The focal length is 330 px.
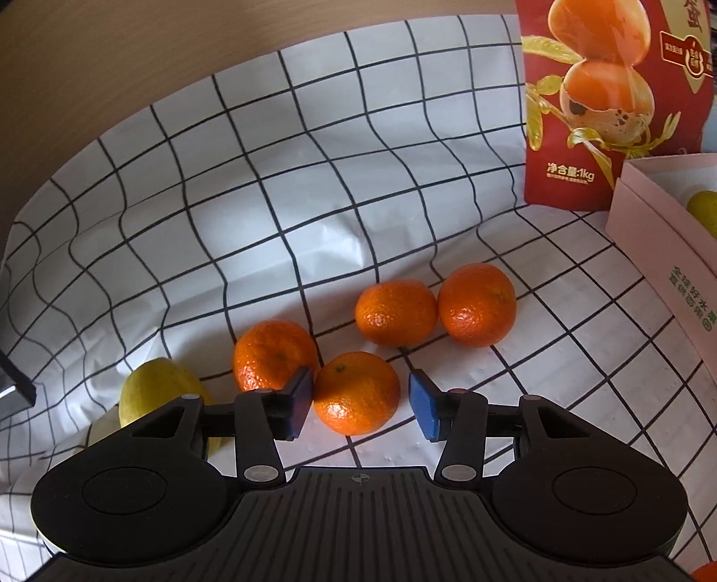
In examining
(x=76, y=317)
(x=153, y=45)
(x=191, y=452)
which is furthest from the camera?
(x=76, y=317)

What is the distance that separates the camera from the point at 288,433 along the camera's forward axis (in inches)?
3.85

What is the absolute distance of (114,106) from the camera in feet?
0.514

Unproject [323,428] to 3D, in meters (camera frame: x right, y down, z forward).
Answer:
(-0.019, 0.072, 0.172)

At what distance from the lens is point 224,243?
0.616 ft

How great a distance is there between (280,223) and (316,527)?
0.551 feet

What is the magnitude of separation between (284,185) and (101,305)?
15.9 cm

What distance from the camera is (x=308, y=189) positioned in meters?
0.193

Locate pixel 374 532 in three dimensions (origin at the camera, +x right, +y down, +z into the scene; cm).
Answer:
(0.3, 3.9, 4.6)

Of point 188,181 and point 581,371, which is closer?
point 581,371

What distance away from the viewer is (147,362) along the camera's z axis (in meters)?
0.157

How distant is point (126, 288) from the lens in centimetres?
19.0

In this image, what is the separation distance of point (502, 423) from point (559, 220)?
0.216 meters

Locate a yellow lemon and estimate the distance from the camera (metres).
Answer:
(152, 394), 0.142 metres

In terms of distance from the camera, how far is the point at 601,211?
0.759ft

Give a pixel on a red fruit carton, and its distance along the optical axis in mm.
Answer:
(614,103), 160 mm

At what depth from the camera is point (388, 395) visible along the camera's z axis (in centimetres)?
14.7

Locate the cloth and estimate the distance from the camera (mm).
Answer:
[313, 178], 195 mm

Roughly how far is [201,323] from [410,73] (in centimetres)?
22.5

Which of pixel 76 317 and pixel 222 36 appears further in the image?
pixel 76 317
